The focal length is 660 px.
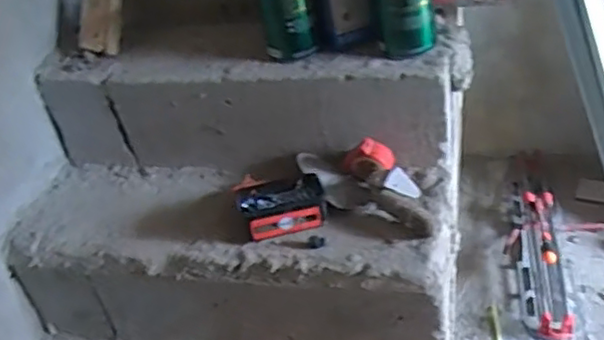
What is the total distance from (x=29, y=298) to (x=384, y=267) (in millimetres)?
691

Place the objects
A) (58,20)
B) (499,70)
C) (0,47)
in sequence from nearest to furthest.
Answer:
1. (0,47)
2. (58,20)
3. (499,70)

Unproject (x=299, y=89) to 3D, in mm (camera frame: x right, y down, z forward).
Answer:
(-3, -139, 1146)

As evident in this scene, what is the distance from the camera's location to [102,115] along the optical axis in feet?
4.230

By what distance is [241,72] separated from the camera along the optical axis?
1156 millimetres

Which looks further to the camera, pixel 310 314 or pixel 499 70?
pixel 499 70

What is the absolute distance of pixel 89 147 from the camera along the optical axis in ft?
4.398

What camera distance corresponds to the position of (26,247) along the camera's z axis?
48.12 inches

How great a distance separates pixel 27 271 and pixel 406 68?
781mm

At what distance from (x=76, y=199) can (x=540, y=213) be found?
1419 millimetres

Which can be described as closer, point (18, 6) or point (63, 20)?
point (18, 6)

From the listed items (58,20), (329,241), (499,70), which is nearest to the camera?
(329,241)

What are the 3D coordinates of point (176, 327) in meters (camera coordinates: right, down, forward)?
(-0.235, 0.296, 1.248)

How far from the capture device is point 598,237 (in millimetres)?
2045

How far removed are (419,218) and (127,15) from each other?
0.706 metres

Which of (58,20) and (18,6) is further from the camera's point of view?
(58,20)

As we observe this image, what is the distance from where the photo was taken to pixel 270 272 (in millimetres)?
1063

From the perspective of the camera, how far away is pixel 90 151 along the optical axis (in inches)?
52.88

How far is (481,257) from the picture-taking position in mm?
1988

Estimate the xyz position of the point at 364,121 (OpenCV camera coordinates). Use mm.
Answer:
(111, -85, 1154)

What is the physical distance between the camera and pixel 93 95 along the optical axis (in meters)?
1.266

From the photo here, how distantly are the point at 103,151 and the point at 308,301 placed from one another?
1.762 ft

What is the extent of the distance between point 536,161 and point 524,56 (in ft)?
1.364
